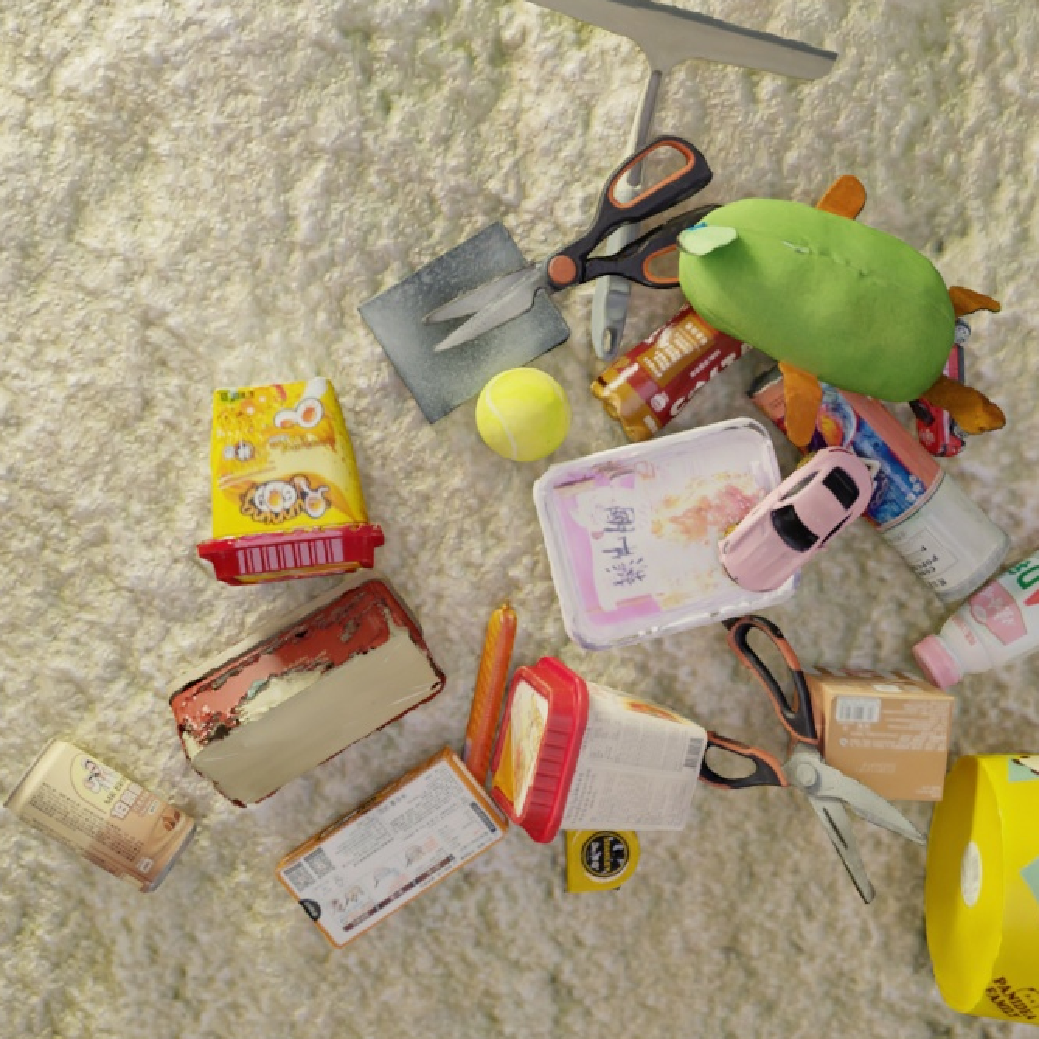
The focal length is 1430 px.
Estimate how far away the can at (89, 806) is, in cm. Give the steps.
Endpoints: (28, 771), (175, 859)
Real size ~ 11.7 cm
Size in the image = sqrt((175 - 28)**2 + (859 - 771)**2) = 171 px
Depth = focal length * real size / size in the image = 1430 * 11.7 / 171 = 97.8 cm
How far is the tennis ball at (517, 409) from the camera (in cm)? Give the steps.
Endpoints: (474, 414), (571, 414)
Real size ~ 6.8 cm
Size in the image = 571 - 474 = 97 px
Depth = focal length * real size / size in the image = 1430 * 6.8 / 97 = 100.2 cm
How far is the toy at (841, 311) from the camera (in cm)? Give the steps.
Endpoints: (687, 302), (999, 302)
Real size ~ 20.9 cm
Size in the image = 999 - 687 = 312 px
Depth = focal length * real size / size in the image = 1430 * 20.9 / 312 = 95.8 cm
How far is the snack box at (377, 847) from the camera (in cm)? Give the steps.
Endpoints: (302, 909), (482, 788)
Real size ~ 15.4 cm
Size in the image = sqrt((482 - 302)**2 + (909 - 788)**2) = 217 px
Depth = focal length * real size / size in the image = 1430 * 15.4 / 217 = 101.5 cm
